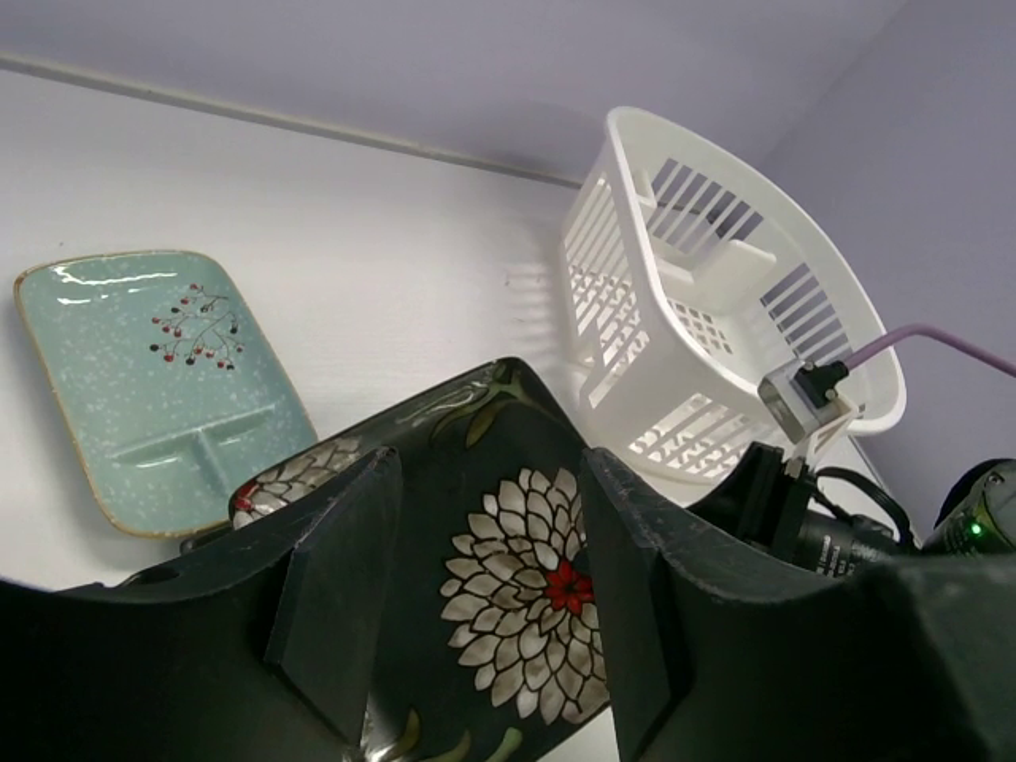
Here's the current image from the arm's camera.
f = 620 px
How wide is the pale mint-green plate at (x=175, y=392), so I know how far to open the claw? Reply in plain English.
Around 13.0 cm, I'd say.

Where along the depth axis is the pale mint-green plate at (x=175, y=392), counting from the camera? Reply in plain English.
That's 39.8 cm.

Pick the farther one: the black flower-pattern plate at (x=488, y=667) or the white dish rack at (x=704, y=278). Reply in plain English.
The white dish rack, by depth.

